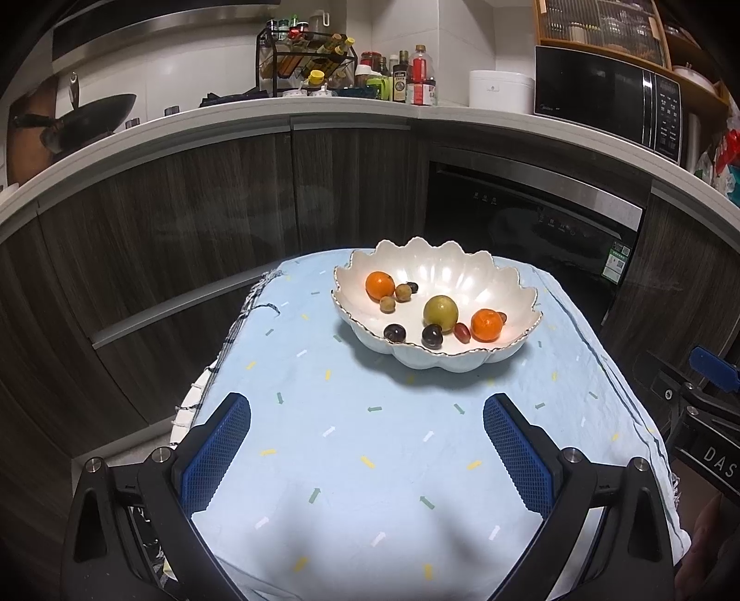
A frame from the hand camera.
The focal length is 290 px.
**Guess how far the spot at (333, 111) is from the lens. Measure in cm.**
Roughly 50.9cm

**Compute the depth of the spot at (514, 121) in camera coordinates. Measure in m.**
Roughly 0.440m

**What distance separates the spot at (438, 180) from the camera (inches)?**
Roughly 28.3in

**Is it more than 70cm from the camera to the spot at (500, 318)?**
No

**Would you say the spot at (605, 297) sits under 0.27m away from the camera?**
No

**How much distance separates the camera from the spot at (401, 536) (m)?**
Roughly 0.177m

